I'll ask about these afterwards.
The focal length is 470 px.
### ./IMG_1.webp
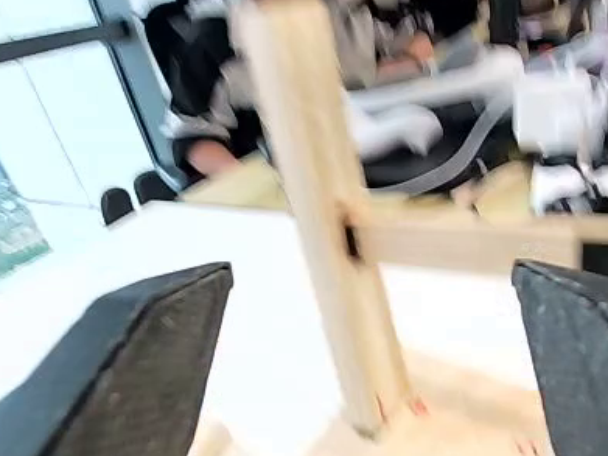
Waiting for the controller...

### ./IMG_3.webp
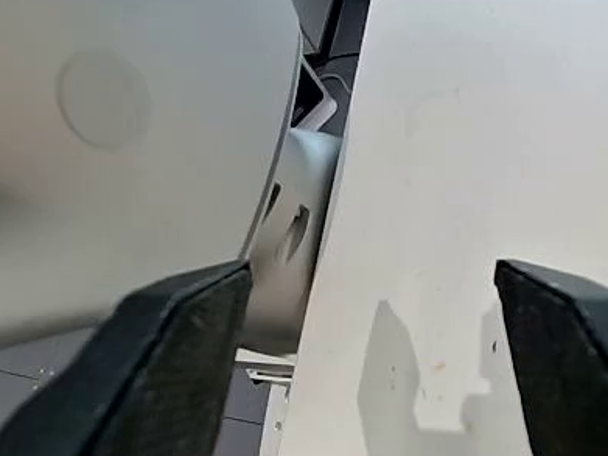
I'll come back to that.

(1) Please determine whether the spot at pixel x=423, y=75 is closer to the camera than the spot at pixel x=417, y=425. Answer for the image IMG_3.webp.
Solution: no
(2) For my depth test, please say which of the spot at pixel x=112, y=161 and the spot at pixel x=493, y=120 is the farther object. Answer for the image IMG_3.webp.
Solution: spot at pixel x=493, y=120
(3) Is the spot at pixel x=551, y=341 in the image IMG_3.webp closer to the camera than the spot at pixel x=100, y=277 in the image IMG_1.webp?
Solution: yes
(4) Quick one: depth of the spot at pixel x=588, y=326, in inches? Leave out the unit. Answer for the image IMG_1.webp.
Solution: 2.5
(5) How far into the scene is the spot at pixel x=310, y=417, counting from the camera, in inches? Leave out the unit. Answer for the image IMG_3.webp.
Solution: 6.8
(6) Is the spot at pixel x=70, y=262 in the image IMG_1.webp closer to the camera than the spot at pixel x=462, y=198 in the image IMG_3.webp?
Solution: no
